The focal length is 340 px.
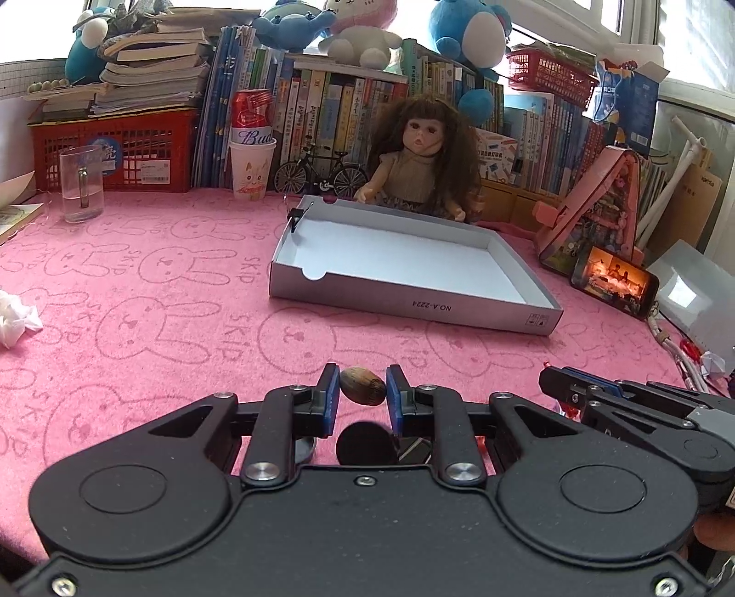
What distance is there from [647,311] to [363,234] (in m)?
0.498

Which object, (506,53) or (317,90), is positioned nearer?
(317,90)

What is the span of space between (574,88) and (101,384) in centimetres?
93.3

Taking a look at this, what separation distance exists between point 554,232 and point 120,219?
2.238 feet

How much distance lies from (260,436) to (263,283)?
0.872ft

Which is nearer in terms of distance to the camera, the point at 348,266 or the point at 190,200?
the point at 348,266

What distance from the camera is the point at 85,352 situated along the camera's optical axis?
0.191 m

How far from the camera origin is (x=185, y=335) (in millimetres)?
240

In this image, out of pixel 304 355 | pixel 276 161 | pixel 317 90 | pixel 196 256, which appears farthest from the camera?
pixel 276 161

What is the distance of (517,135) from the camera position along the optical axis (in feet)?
2.015

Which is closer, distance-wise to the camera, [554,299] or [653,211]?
[554,299]

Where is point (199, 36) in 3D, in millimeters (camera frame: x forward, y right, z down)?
(394, -269, -411)

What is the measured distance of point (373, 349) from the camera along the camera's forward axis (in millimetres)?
273

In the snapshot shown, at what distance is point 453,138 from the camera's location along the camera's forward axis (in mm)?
493

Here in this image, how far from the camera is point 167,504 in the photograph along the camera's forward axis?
0.144ft

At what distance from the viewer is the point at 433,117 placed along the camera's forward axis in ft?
1.562

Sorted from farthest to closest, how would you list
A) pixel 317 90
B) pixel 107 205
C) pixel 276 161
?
pixel 276 161
pixel 317 90
pixel 107 205

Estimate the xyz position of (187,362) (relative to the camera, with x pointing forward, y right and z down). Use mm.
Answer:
(217, -126, 52)

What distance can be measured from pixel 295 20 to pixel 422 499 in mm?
690

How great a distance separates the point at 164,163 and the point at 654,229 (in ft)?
3.617

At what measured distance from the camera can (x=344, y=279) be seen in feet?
0.972

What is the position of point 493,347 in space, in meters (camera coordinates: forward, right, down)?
(0.308, 0.122, 0.055)

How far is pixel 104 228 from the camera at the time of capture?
1.179 feet
